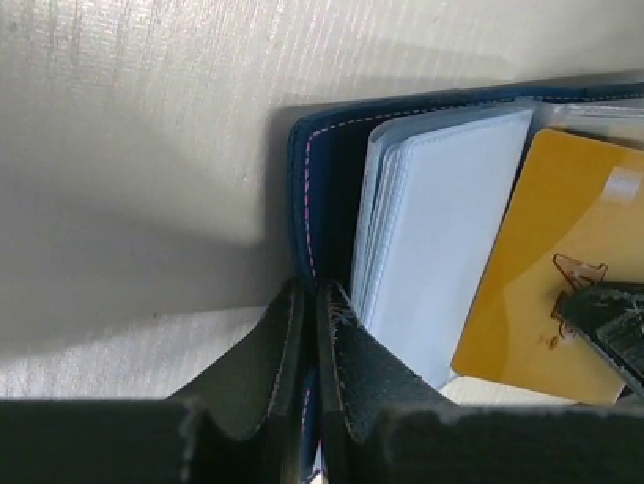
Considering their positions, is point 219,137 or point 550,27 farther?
point 550,27

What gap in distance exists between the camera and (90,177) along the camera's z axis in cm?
11.1

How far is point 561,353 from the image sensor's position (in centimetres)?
19.4

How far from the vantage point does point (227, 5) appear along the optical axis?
0.366 feet

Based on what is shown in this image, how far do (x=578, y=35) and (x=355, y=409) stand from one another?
0.152m

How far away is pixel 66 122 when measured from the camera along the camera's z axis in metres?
0.104

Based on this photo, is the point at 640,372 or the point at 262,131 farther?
the point at 640,372

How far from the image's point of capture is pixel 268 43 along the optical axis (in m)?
0.120

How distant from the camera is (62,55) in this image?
99mm

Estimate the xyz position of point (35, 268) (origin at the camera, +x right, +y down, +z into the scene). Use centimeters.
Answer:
(-5.4, 0.5, 11.3)

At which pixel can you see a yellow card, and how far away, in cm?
(581,245), 17.9 cm

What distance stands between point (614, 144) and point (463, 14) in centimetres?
6.2

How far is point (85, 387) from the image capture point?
0.131 meters

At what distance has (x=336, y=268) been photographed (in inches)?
5.89

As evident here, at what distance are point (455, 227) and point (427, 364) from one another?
4.8 cm

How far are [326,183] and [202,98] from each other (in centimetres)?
3.5

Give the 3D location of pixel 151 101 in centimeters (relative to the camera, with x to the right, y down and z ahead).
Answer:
(-3.1, -2.6, 11.1)

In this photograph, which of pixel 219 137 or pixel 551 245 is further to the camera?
pixel 551 245
